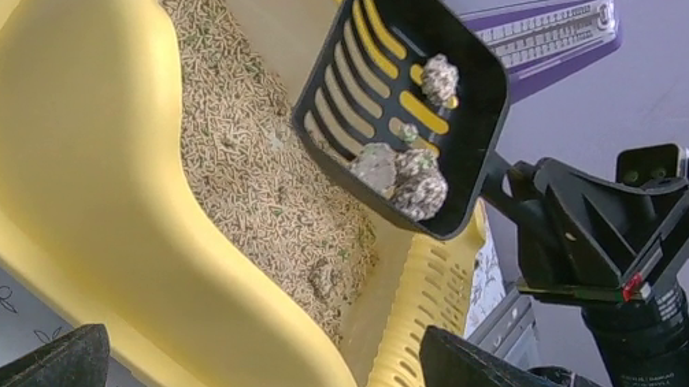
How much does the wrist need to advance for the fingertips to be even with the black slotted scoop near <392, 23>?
17.1 cm
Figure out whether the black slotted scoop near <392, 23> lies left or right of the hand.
Right
